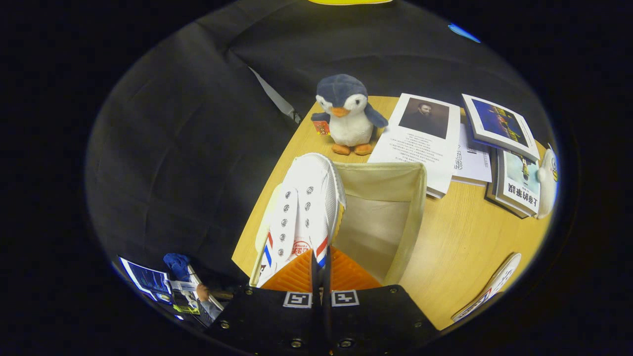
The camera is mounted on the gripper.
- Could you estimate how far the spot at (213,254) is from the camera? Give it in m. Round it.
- 0.73 m
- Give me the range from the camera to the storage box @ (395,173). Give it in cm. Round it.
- 20 cm
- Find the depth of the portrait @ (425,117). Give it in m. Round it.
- 0.29 m
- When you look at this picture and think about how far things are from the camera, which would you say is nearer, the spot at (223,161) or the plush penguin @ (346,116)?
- the plush penguin @ (346,116)
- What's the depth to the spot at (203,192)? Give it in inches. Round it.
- 25 in
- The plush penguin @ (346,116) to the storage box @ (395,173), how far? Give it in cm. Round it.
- 18 cm
